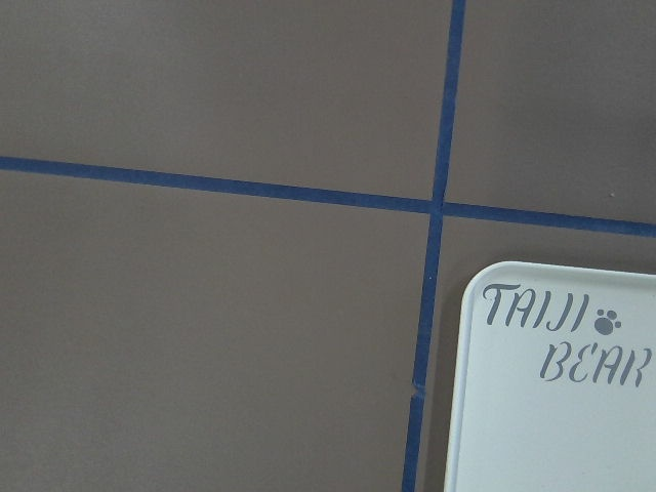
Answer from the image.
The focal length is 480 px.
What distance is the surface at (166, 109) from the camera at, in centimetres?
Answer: 35.2
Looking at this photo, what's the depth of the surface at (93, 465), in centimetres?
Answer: 35.4
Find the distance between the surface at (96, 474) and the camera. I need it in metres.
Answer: 0.354
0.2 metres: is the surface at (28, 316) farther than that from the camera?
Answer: yep
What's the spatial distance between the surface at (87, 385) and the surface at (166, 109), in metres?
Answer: 0.214
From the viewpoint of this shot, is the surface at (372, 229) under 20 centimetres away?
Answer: nope
